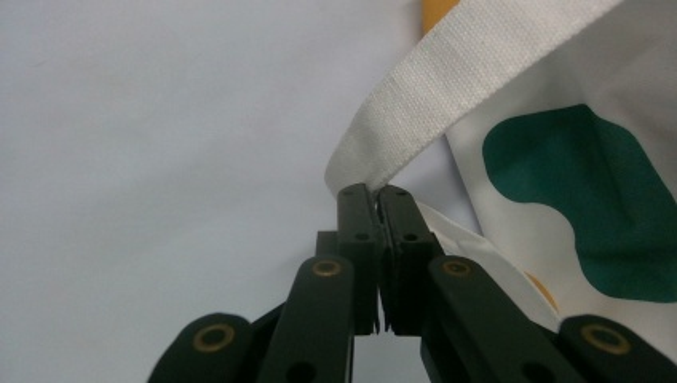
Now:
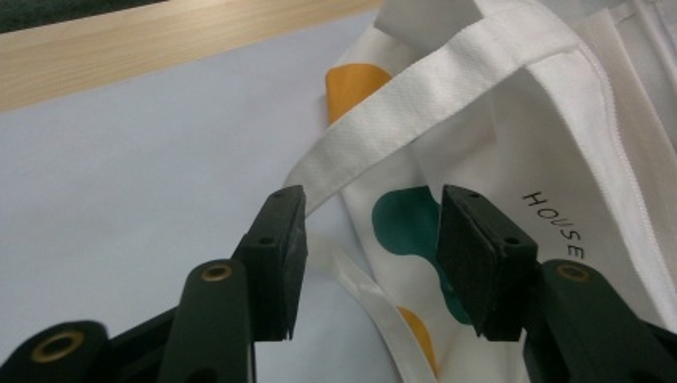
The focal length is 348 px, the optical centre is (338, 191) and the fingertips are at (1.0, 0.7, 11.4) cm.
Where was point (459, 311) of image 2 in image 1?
[602, 281]
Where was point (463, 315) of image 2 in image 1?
[609, 286]
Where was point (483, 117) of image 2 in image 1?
out of view
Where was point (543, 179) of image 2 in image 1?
out of view
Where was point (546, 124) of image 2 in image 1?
out of view
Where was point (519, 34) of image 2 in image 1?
out of view
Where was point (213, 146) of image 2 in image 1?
[277, 51]
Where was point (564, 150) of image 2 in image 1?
out of view
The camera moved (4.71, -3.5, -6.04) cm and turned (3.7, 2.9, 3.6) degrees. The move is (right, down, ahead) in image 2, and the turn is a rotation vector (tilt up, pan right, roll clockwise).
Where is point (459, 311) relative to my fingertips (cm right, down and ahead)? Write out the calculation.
Match in image 1: (602, 281)
Lens distortion: small
Corrected for the turn = (602, 281) rotated by (-3.7, -2.9, -3.6) degrees = (585, 286)
Shift in x = 585 - 459 = 126 px
Pixels from centre = 585 - 338 = 247 px
Depth = (focal length * move right - pixels from centre * move ahead) / shift = (348 * 4.71 - 247 * (-6.04)) / 126 = (1639.08 - (-1491.88)) / 126 = 3130.96 / 126 = 24.8 cm
Right of the camera = (x - centre x) * depth / focal length = (459 - 338) * 24.8 / 348 = 8.6 cm
Down from the camera = (y - centre y) * depth / focal length = (311 - 191) * 24.8 / 348 = 8.6 cm
Offset = (right, down, depth) - fingertips = (8.6, 8.6, 24.8) - (1.0, 0.7, 11.4) = (7.6, 7.9, 13.4) cm
Is that point where the fingertips would close? no
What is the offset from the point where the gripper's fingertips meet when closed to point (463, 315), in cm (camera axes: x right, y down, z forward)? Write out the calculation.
Match in image 1: (609, 286)
Lens distortion: small
Corrected for the turn = (609, 286) rotated by (-3.7, -2.9, -3.6) degrees = (592, 290)
Shift in x = 592 - 463 = 129 px
Pixels from centre = 592 - 338 = 254 px
Depth = (focal length * move right - pixels from centre * move ahead) / shift = (348 * 4.71 - 254 * (-6.04)) / 129 = (1639.08 - (-1534.16)) / 129 = 3173.24 / 129 = 24.6 cm
Right of the camera = (x - centre x) * depth / focal length = (463 - 338) * 24.6 / 348 = 8.8 cm
Down from the camera = (y - centre y) * depth / focal length = (315 - 191) * 24.6 / 348 = 8.8 cm
Offset = (right, down, depth) - fingertips = (8.8, 8.8, 24.6) - (1.0, 0.7, 11.4) = (7.8, 8.1, 13.2) cm
Is that point where the fingertips would close? no
